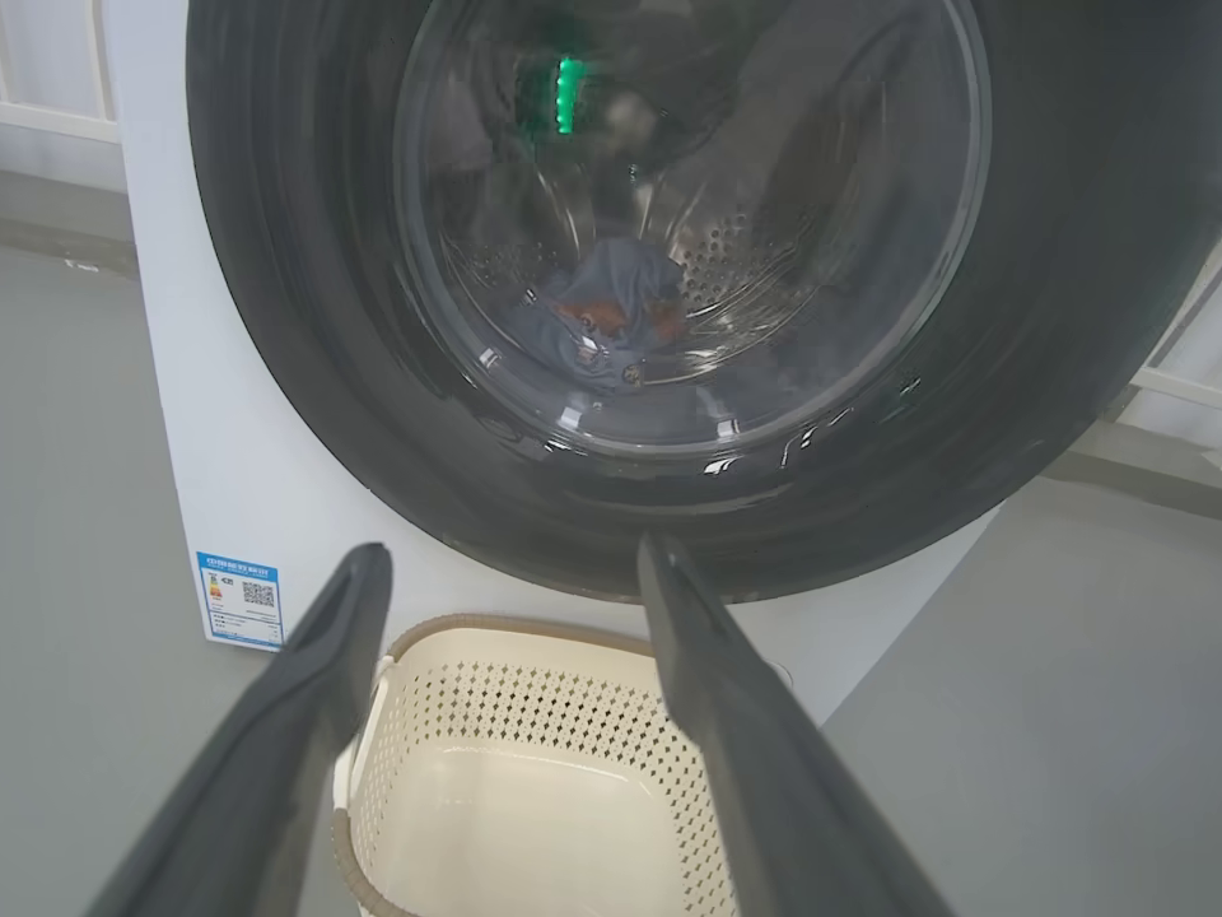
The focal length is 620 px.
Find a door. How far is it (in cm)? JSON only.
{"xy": [292, 255], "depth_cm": 32.2}
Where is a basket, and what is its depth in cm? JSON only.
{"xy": [535, 713], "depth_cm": 53.3}
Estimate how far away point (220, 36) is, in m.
0.262
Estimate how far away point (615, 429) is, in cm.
40.7
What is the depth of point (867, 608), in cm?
47.6
